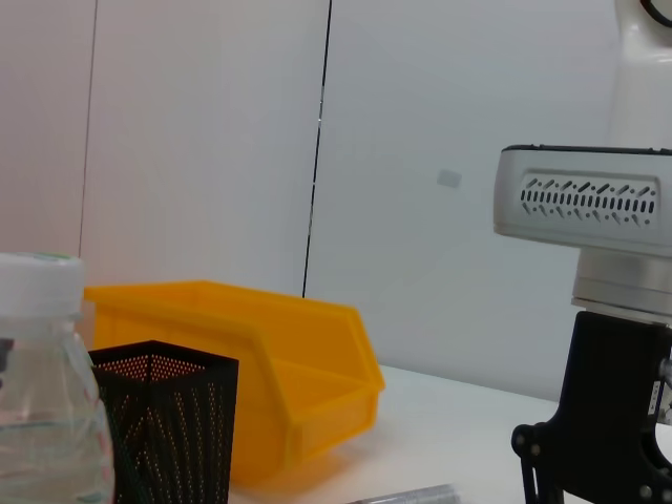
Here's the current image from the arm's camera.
The spot at (x=40, y=396) or the spot at (x=517, y=274), farther from camera?

the spot at (x=517, y=274)

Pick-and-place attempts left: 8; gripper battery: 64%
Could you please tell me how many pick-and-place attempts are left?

8 attempts

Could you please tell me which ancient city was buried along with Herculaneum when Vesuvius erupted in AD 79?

Pompeii

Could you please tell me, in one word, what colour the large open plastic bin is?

Yellow

Tell me the depth offset from the bottle located at (x=42, y=399) to the spot at (x=142, y=159). In m, please.

about 0.433 metres

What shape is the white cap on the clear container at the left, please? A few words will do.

Round, like a short cylinder

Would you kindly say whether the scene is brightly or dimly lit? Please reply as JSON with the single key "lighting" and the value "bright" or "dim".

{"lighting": "bright"}

